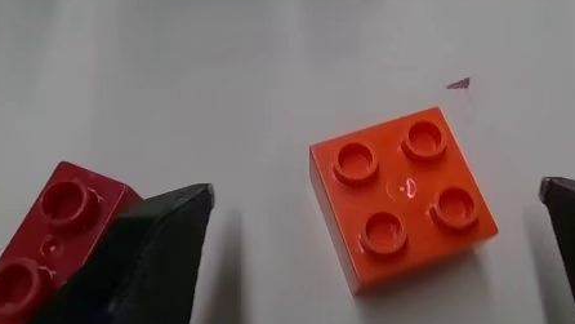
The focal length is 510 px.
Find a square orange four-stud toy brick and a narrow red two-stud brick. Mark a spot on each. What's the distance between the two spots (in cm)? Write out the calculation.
Square orange four-stud toy brick: pixel (404, 196), depth ~ 10.6 cm
Narrow red two-stud brick: pixel (43, 240), depth ~ 9.6 cm
Offset across the image ~ 7.1 cm
Depth offset = 10.6 - 9.6 = 1.0 cm
Total distance = sqrt(offset across the image**2 + depth offset**2) = sqrt(7.1**2 + 1.0**2) = 7.2 cm
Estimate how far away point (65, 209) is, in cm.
10.0
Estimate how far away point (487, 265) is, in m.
0.119
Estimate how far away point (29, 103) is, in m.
0.136
